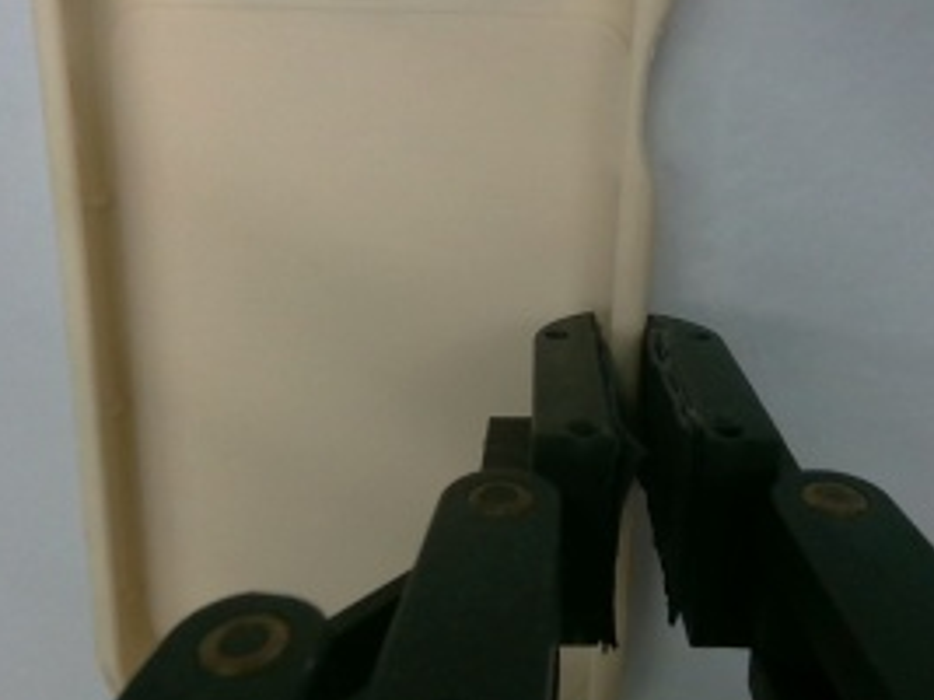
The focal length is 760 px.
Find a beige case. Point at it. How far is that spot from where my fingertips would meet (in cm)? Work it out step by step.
Where the fingertips would meet: at (615, 376), depth ≈ 11.2 cm
Beige case: at (348, 78), depth ≈ 10.4 cm
Ahead = object depth − fingertip depth = 10.4 − 11.2 = -0.8 cm
Right of the fingertips ≈ -3.7 cm
Down from the fingertips ≈ -4.1 cm
Total distance = √(ahead² + right² + down²) = √((-0.8)² + (-3.7)² + (-4.1)²) = 5.6 cm
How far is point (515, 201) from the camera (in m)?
0.11
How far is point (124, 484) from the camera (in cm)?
10.6
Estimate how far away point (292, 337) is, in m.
0.10
